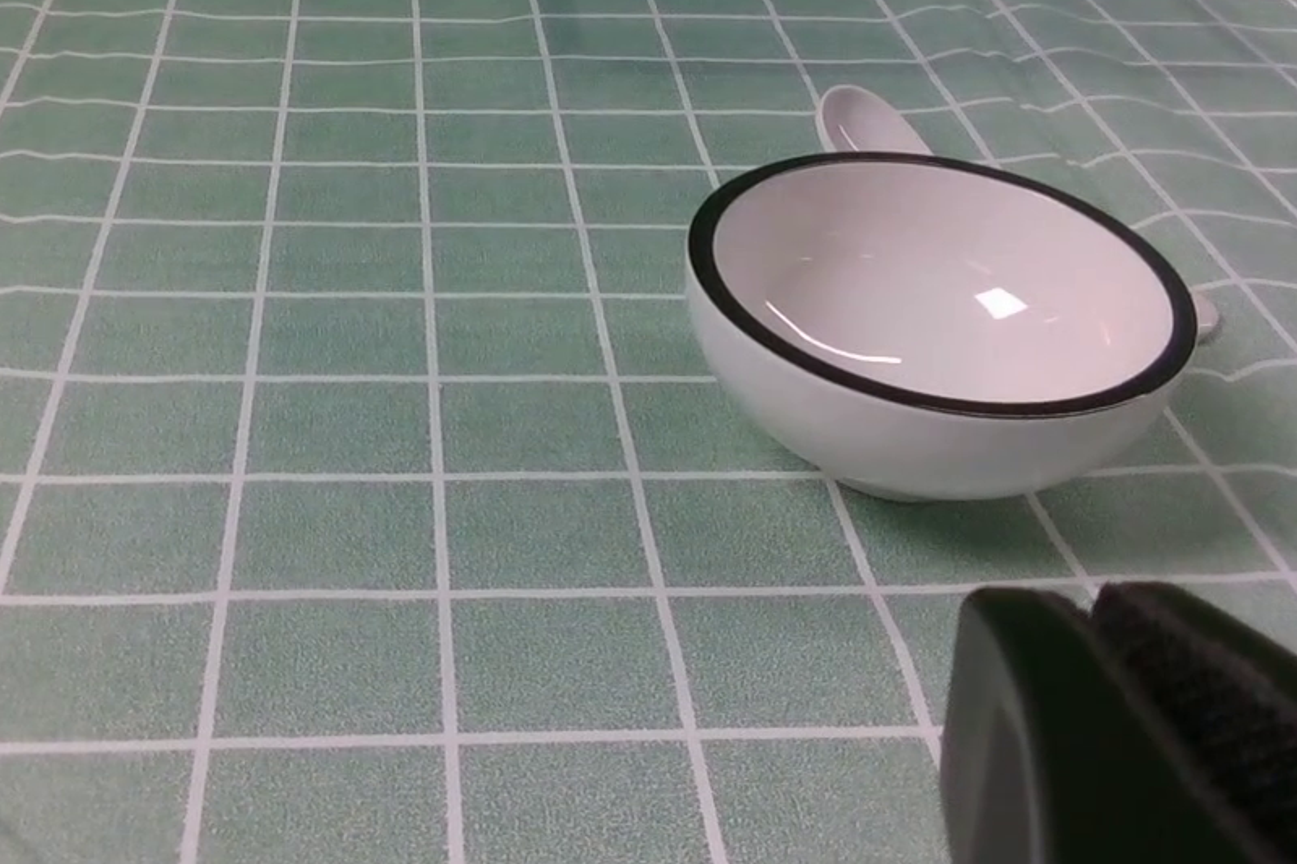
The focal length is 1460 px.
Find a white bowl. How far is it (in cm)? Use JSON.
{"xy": [949, 325], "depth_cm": 36.5}
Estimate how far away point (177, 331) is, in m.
0.396
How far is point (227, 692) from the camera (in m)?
0.294
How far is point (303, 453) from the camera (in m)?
0.357
